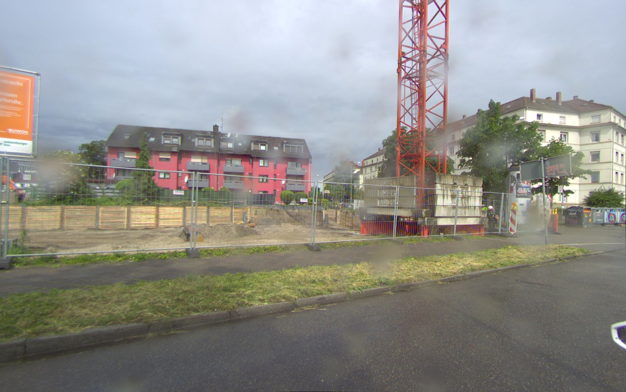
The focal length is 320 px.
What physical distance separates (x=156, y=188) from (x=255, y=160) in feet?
61.9

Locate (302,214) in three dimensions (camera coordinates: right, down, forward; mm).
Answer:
(-2028, 2437, 49796)

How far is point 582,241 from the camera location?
42.1 feet

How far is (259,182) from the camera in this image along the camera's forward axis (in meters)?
57.8

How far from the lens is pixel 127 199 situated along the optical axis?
37.8m

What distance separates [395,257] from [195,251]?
4.87 metres

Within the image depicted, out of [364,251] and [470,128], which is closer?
[364,251]

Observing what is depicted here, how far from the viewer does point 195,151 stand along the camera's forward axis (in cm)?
5494

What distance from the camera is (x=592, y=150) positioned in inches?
2101

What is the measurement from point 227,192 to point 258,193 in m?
4.67

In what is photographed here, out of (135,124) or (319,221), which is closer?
(319,221)

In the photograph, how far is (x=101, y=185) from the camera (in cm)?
4114

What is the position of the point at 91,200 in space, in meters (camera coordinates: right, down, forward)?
(-25.35, 0.26, 36.39)

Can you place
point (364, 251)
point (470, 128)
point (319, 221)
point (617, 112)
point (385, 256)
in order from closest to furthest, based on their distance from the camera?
1. point (385, 256)
2. point (364, 251)
3. point (470, 128)
4. point (319, 221)
5. point (617, 112)

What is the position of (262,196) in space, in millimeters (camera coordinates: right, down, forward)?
(-7840, -219, 47772)

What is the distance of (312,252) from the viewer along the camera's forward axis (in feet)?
28.2

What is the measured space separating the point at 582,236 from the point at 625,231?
7.67 m

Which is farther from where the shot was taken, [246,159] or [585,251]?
[246,159]

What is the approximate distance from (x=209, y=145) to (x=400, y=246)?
5111 centimetres

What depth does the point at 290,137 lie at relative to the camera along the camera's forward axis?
213 ft

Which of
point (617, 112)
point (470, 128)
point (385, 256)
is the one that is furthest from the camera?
point (617, 112)

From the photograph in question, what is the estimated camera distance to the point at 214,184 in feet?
183

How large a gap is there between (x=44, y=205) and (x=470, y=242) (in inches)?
1568
